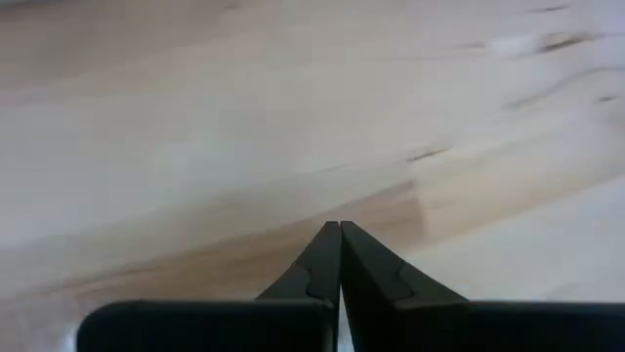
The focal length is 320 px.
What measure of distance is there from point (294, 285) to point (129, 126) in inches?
3.47

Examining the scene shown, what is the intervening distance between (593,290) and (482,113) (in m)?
0.112

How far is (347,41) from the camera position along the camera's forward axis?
13.8 cm

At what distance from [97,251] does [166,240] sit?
2.2 centimetres

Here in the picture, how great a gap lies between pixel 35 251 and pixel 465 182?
0.556 feet

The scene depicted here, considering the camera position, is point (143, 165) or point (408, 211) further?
point (408, 211)

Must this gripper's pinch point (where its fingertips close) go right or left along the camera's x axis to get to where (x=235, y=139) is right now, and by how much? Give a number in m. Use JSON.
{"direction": "left", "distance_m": 0.040}

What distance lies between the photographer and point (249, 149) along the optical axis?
122mm

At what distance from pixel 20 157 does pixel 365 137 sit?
0.403 feet

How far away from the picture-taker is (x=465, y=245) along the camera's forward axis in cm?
14.6

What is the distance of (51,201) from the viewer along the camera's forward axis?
10.3 centimetres

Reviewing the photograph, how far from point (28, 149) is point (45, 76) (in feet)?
0.082

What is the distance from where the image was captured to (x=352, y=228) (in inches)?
3.83

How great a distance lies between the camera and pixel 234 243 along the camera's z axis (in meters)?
0.118

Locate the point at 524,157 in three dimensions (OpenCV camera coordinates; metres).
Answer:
(0.108, -0.011, 0.160)

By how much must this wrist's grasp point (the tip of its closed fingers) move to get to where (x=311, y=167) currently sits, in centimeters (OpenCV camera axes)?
(-1.2, -2.4, 1.9)

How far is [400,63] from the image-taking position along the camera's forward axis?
0.145 meters

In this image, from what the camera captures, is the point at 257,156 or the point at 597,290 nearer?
the point at 257,156

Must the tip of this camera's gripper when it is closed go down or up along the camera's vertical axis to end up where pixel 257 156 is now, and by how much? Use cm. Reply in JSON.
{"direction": "up", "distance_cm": 2.8}

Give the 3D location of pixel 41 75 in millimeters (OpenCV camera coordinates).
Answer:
(-92, -35, 105)

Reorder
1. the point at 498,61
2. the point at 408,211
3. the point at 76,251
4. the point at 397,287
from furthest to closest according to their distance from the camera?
1. the point at 498,61
2. the point at 408,211
3. the point at 76,251
4. the point at 397,287

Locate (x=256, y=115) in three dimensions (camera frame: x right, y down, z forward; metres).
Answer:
(-0.023, -0.025, 0.124)

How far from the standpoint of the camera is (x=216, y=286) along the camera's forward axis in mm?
115

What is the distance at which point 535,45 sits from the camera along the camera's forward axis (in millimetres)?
170

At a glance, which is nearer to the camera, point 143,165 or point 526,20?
point 143,165

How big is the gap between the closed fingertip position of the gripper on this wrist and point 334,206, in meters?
0.022

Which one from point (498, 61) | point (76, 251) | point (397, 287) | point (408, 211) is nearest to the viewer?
point (397, 287)
